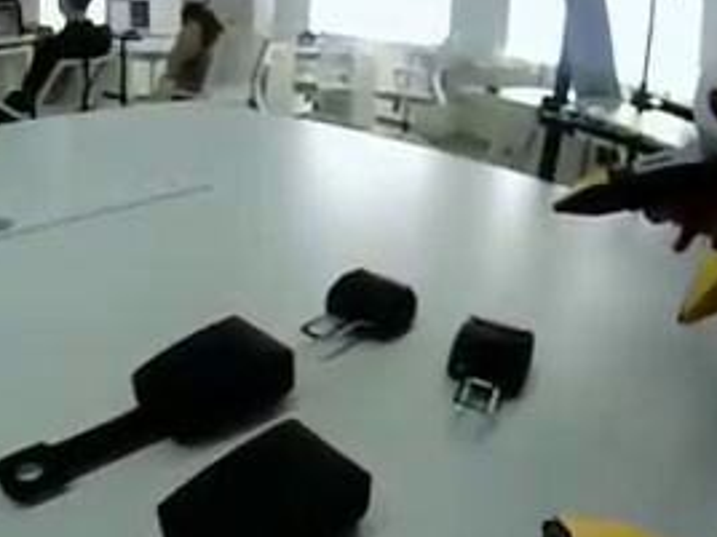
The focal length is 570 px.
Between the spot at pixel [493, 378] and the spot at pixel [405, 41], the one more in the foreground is the spot at pixel [493, 378].
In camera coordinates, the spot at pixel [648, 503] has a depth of 25.6cm.
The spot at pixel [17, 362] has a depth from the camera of 28.3cm.
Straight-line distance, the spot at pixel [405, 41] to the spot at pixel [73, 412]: 459.2cm.
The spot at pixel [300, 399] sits 30.5cm from the camera.
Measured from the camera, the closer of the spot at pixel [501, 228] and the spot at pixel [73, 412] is the spot at pixel [73, 412].
